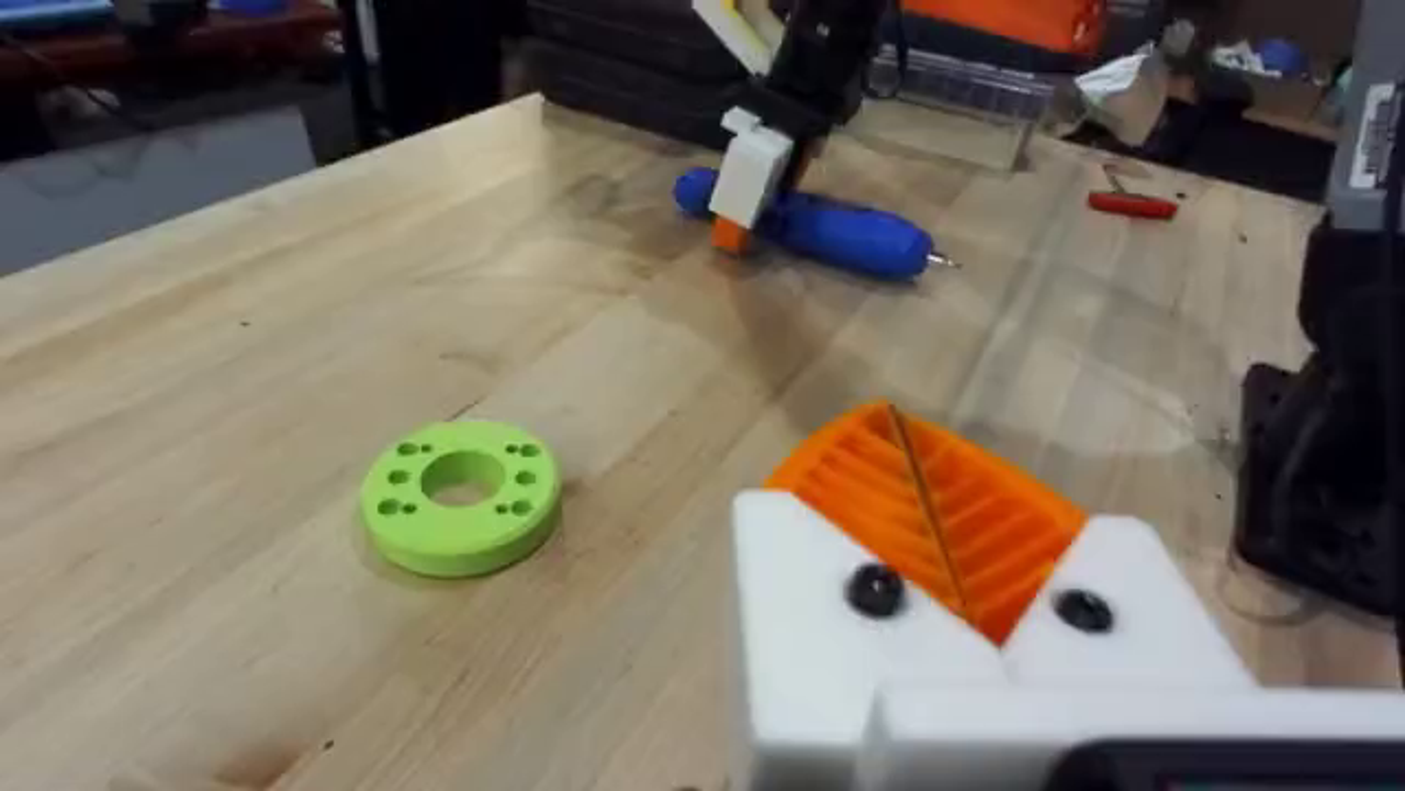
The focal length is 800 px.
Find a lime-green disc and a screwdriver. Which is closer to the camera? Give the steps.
Lime-green disc: at (462, 486), depth ≈ 39.2 cm
Screwdriver: at (861, 240), depth ≈ 57.7 cm
Comparison: 39.2 < 57.7
Closer to the camera: lime-green disc
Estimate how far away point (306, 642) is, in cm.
32.0
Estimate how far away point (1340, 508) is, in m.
0.40
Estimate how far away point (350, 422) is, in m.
0.42
